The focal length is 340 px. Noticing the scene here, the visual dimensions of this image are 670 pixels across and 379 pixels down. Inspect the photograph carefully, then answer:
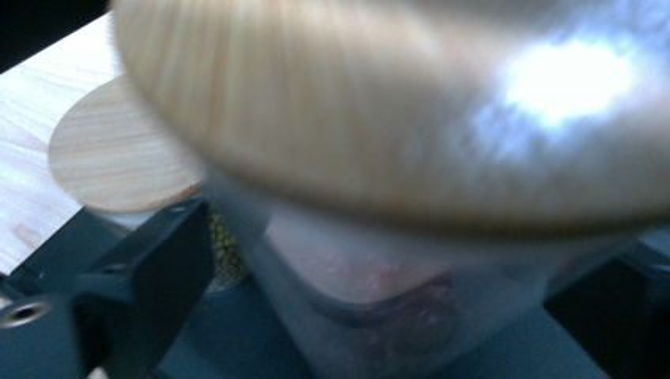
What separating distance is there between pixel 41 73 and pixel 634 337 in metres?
0.418

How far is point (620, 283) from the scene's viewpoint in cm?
6.6

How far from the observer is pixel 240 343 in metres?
0.159

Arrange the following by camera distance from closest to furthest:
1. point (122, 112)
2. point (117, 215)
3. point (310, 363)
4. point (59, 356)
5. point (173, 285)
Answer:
point (59, 356)
point (173, 285)
point (117, 215)
point (122, 112)
point (310, 363)

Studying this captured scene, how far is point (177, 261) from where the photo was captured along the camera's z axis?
0.076 metres

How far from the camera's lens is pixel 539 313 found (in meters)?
0.159

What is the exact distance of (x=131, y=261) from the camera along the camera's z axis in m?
0.063

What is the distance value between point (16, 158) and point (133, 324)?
268mm

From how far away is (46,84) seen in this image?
0.294 meters

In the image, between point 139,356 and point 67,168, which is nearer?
point 139,356

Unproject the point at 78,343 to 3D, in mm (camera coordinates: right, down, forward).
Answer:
(-40, 24, 54)

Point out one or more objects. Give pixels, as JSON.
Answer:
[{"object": "jar", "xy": [380, 308]}]

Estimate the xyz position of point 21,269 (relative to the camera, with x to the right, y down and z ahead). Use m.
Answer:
(-0.165, 0.042, 0.180)

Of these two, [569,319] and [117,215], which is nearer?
[569,319]

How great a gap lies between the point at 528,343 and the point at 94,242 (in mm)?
228

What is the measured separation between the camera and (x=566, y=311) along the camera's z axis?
8.0 centimetres

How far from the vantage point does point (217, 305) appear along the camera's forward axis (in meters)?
0.169

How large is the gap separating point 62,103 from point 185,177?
10.49 inches
